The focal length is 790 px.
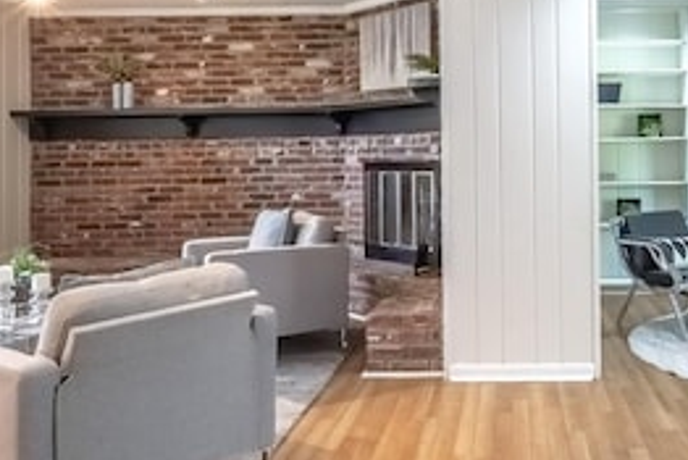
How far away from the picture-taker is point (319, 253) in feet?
16.4

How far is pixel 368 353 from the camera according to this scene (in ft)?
15.0

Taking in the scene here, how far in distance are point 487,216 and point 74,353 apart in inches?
91.4

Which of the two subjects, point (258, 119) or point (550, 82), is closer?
point (550, 82)

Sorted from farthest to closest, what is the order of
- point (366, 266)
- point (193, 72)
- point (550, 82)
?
point (193, 72), point (366, 266), point (550, 82)

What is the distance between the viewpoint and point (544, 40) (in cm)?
407

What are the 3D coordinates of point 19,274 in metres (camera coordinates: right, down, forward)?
(-1.41, 0.17, 4.07)

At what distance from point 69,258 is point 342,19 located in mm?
2953

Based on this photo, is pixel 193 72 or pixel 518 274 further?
pixel 193 72

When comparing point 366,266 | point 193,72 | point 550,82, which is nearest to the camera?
point 550,82

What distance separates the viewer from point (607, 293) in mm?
6384

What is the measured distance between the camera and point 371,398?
4167 mm

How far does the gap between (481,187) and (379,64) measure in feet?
7.82

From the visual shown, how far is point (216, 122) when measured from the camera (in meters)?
6.97

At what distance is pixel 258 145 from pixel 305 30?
1.05 m

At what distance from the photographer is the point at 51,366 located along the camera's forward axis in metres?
2.44

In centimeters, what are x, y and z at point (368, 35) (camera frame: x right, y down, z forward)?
(21, -158, 642)

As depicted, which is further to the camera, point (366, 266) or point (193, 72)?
point (193, 72)

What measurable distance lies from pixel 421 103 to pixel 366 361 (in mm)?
1874

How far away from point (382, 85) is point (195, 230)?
2051 mm

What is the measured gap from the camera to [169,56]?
7104 millimetres

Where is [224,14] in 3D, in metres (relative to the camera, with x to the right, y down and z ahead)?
(-0.98, -1.85, 6.95)

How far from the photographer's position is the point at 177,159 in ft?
23.3
